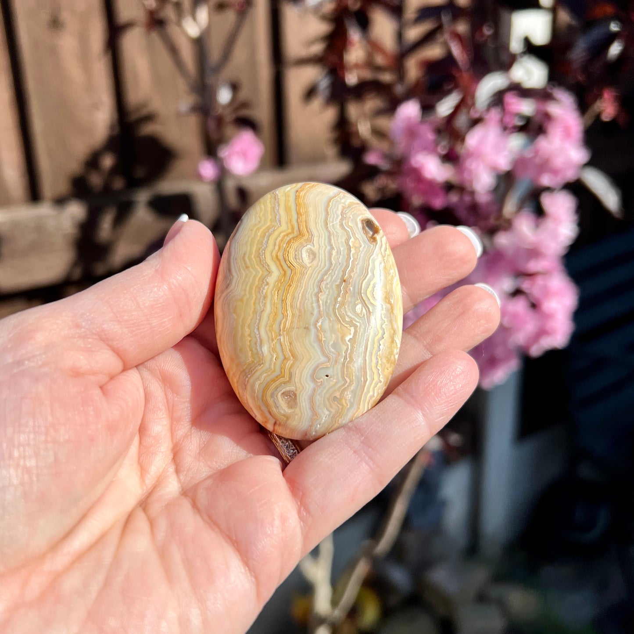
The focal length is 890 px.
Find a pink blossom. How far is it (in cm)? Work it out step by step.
Location: (555, 146)
Opposite edges: (542, 186), (573, 98)
Apparent span = √((573 - 542)² + (186 - 98)²) = 93 px
Physical span ≈ 6.2 cm
Distance = focal length × physical span / apparent span = 890 × 6.2 / 93 = 59.3 cm
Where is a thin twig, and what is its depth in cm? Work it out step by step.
Location: (380, 538)
Opposite edges: (333, 622), (426, 451)
Apparent span = √((426 - 333)² + (622 - 451)²) = 195 px
Physical span ≈ 15.2 cm
Distance = focal length × physical span / apparent span = 890 × 15.2 / 195 = 69.4 cm
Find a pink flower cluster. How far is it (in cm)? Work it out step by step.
Location: (481, 209)
Opposite edges: (477, 112), (538, 356)
Apparent span = √((538 - 477)² + (356 - 112)²) = 252 px
Physical span ≈ 17.2 cm
Distance = focal length × physical span / apparent span = 890 × 17.2 / 252 = 60.7 cm
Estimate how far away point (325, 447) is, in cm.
50.0
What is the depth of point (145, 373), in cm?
53.1
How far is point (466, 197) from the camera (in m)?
0.61
